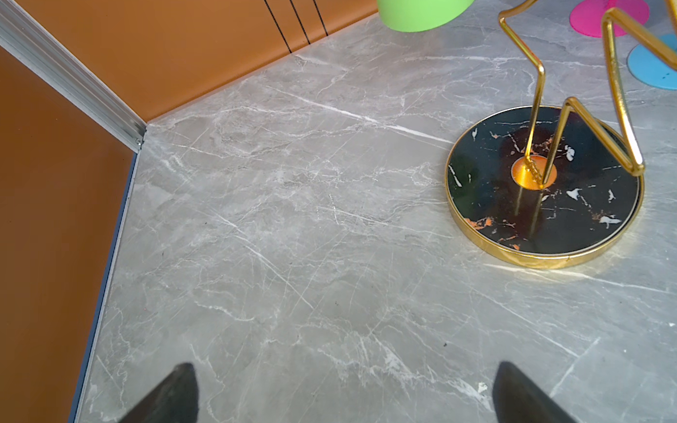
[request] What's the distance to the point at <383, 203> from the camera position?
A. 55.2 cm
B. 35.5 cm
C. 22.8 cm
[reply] B
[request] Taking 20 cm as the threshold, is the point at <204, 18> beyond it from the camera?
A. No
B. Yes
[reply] B
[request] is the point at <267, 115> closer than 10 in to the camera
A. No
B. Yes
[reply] A
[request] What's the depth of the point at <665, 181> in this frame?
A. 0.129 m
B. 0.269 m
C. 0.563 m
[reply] B
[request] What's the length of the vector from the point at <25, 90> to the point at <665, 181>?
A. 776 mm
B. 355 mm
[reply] A
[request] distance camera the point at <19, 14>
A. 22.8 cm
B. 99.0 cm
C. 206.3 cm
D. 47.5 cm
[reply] D
